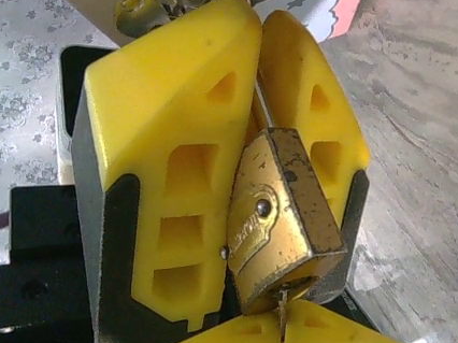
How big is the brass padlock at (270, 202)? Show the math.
Actual size ≈ 2.8 cm
Edge pixels: (252, 139), (298, 296)
Apparent size = sqrt((298 - 252)^2 + (296 - 139)^2) = 164 px
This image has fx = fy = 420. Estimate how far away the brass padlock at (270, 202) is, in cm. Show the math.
Depth = focal length * actual size / apparent size = 420 * 2.8 / 164 = 7.2 cm
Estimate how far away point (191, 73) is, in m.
0.07
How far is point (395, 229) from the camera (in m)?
0.21
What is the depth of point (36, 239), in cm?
10.8
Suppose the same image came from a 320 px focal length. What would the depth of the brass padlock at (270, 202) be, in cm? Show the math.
Depth = focal length * actual size / apparent size = 320 * 2.8 / 164 = 5.5 cm
